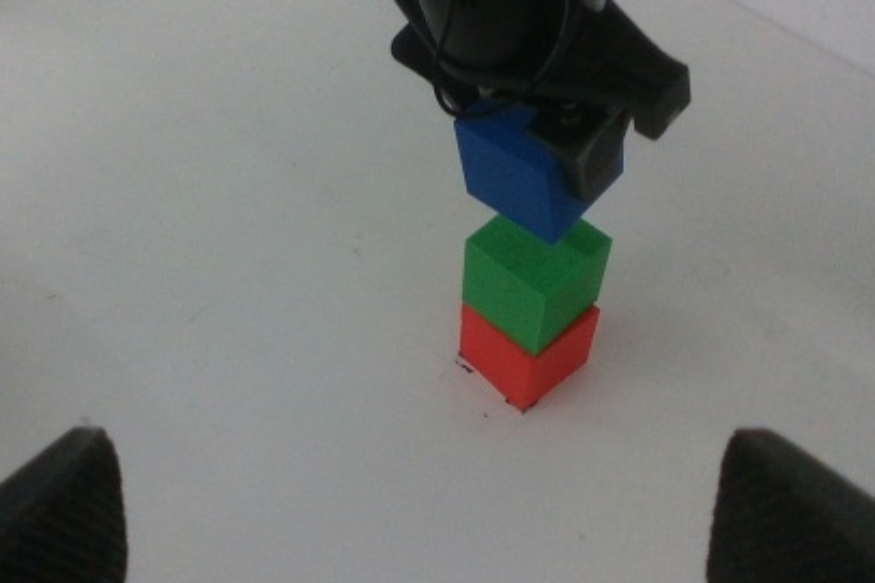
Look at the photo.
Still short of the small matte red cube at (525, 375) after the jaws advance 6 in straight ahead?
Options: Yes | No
Yes
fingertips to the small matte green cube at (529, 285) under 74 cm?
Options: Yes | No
Yes
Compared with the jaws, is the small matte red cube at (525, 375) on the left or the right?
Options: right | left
right
